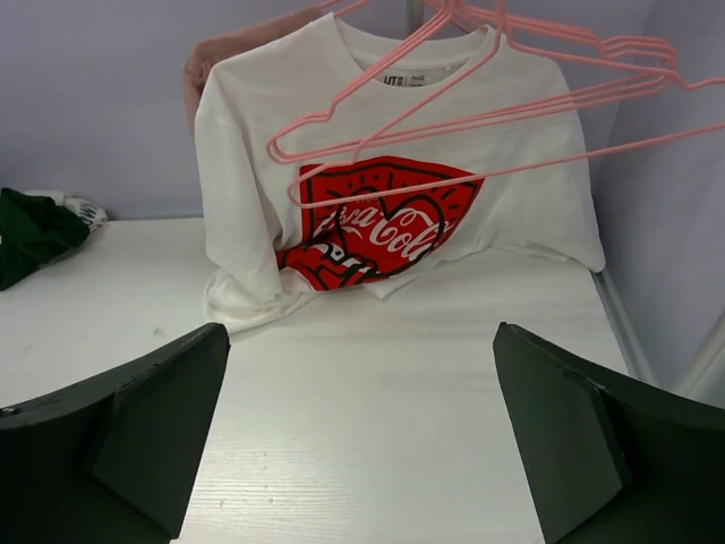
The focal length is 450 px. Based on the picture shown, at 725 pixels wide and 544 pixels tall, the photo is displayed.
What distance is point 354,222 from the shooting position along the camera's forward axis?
647 mm

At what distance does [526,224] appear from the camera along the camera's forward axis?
25.04 inches

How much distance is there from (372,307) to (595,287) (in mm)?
309

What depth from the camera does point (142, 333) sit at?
0.636m

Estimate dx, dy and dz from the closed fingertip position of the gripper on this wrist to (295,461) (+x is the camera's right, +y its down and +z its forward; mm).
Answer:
(-69, 189, 337)

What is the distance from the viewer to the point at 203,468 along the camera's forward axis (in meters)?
0.491

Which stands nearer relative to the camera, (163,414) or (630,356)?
(163,414)

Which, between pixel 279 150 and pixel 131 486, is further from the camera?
pixel 279 150

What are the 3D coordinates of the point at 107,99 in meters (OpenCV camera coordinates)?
(-0.397, -0.270, 0.697)

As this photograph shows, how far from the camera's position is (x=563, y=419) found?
0.322 feet

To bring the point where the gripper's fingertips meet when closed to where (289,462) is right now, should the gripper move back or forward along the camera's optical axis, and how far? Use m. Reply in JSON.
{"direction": "forward", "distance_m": 0.337}

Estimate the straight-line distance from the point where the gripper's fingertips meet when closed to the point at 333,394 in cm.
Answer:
41.1

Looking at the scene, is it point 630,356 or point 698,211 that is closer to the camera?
point 698,211

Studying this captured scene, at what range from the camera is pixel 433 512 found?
17.19 inches

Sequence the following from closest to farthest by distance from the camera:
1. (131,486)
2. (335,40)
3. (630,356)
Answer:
(131,486)
(335,40)
(630,356)

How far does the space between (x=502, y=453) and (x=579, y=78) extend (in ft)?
1.543

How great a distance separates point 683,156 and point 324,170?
40.5 cm

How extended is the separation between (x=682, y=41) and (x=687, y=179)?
0.153 m

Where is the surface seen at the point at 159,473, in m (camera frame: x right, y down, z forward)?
(-0.045, 0.046, 0.100)

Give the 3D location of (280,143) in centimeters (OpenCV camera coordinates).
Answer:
(-9.1, -14.8, 52.1)

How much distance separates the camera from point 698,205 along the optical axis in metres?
0.458

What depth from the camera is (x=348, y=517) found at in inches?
17.38

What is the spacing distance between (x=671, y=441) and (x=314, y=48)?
0.475 m

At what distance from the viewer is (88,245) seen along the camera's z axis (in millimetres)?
794

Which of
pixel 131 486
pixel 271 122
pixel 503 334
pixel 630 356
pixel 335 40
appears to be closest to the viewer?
pixel 131 486

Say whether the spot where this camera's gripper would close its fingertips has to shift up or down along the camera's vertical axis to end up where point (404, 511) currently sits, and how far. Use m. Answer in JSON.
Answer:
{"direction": "down", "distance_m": 0.219}

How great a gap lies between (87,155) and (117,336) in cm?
35.1
